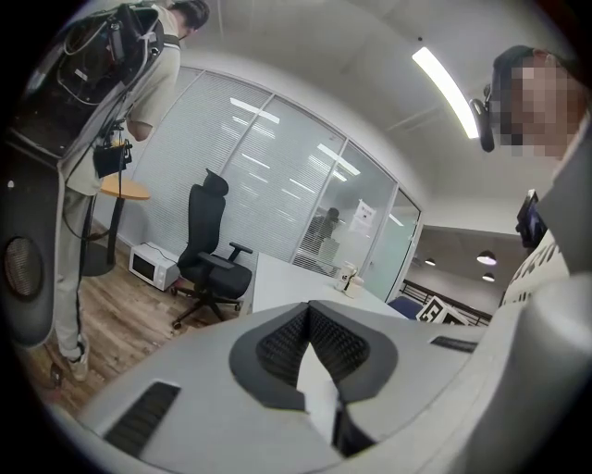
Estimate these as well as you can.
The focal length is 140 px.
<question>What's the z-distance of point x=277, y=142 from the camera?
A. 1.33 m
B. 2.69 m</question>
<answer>A. 1.33 m</answer>
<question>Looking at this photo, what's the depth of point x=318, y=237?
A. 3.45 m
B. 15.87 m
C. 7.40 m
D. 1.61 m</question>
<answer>D. 1.61 m</answer>
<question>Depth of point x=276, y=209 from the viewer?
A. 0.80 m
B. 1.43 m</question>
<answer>B. 1.43 m</answer>
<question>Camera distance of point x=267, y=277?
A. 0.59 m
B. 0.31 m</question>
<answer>A. 0.59 m</answer>
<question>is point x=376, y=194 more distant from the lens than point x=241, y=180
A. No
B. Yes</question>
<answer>B. Yes</answer>
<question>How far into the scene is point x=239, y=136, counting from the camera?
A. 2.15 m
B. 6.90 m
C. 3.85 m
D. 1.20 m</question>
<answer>D. 1.20 m</answer>
